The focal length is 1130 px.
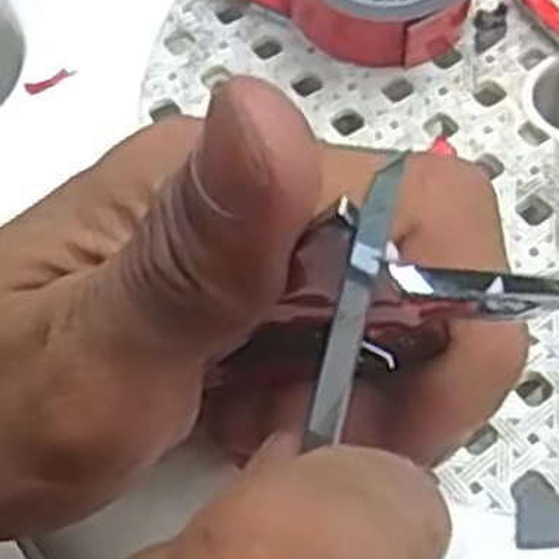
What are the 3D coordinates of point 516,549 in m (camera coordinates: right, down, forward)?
(0.046, 0.053, 0.219)

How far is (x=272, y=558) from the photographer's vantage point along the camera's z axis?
0.316 ft

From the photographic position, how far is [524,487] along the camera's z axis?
22.6 cm

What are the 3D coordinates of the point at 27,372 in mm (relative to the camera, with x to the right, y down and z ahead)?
(-34, 12, 155)

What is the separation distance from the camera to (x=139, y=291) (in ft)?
0.473

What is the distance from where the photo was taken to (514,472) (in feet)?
0.746

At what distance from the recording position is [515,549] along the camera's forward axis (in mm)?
219

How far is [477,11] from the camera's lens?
0.287 metres

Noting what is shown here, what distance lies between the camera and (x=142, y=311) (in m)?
0.145

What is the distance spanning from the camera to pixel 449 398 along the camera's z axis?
157mm

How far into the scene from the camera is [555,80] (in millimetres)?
277

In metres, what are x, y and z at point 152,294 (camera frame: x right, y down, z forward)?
(-0.016, 0.002, 0.143)

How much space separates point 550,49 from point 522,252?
61 mm
